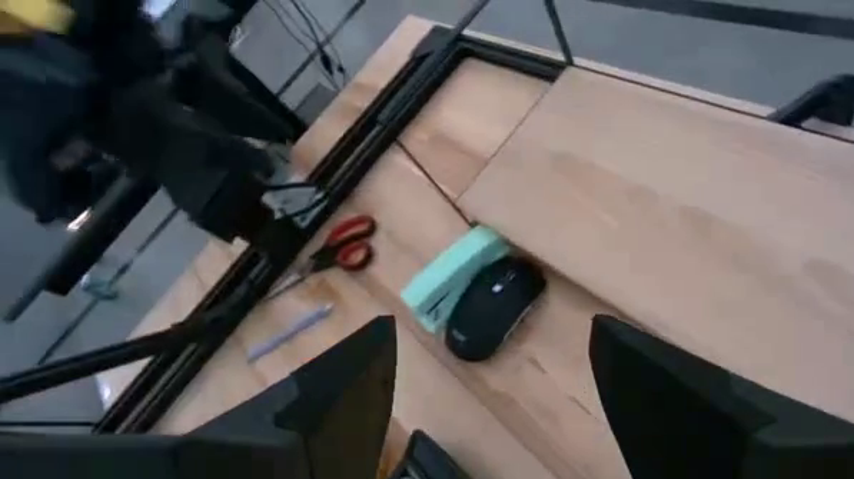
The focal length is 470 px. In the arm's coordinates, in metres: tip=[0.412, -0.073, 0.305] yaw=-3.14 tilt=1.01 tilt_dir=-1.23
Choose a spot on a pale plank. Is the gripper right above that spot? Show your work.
Pale plank: at (725, 220)
Going straight down, the gripper lands at: (654, 476)
Error right in the picture ≈ 0.090 m
Error up in the picture ≈ 0.172 m
Picture right, in the arm's axes = (cos(yaw), sin(yaw)) = (cos(-3.14), sin(-3.14)) = (-1.000, -0.002)
Picture up, in the arm's axes = (-sin(yaw), cos(yaw)) = (0.002, -1.000)
Move = error right * picture right + error up * picture up = 0.090 * (-1.000, -0.002) + 0.172 * (0.002, -1.000) = (-0.090, -0.172) m
Goal = tip + move = (0.412, -0.073) + (-0.090, -0.172) = (0.322, -0.245) m
Length of the move = sqrt((-0.090)^2 + (-0.172)^2) = 0.194 m
Lined up (within 0.02 m)? 0.194 >= 0.02, so no
